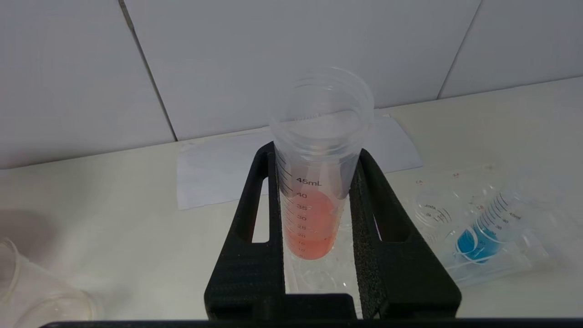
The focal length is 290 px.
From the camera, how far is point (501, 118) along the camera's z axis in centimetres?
42.8

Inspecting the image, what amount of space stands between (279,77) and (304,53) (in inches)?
1.67

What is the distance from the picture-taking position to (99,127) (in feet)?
1.18

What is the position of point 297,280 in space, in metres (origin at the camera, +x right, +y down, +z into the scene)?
(0.008, 0.111, 0.274)

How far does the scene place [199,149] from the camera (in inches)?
15.10

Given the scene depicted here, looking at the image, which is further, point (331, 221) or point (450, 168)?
point (450, 168)

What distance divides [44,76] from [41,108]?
4.3 centimetres

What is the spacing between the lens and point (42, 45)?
0.28 m

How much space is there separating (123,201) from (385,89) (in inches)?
14.63

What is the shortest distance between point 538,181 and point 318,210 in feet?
1.24

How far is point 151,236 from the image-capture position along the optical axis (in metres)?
0.31

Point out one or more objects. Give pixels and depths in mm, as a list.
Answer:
- white paper sheet [214,173]: 359 mm

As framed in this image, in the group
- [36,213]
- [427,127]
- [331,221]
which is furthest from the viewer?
[427,127]

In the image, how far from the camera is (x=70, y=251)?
0.976 feet

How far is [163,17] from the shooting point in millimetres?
288

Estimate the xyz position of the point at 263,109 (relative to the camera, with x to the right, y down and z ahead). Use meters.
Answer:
(-0.034, -0.071, 0.399)

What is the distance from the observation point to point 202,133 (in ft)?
1.33
